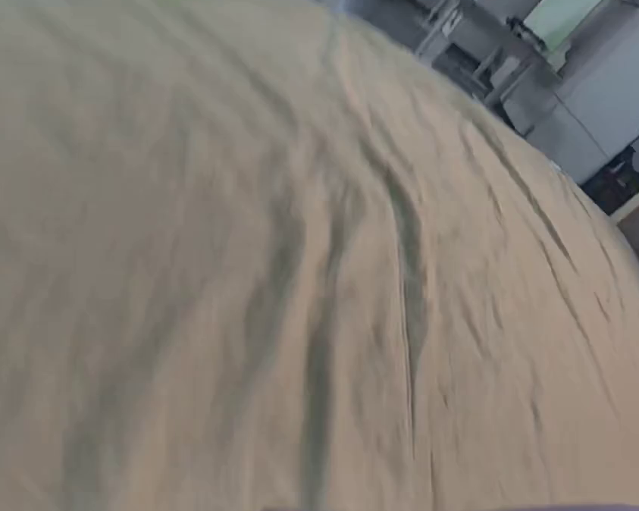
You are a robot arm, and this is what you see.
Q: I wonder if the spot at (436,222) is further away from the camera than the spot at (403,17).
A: No.
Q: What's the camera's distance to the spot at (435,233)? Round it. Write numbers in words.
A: Thirty-nine centimetres.
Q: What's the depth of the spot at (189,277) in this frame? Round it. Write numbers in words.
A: Twenty-one centimetres.
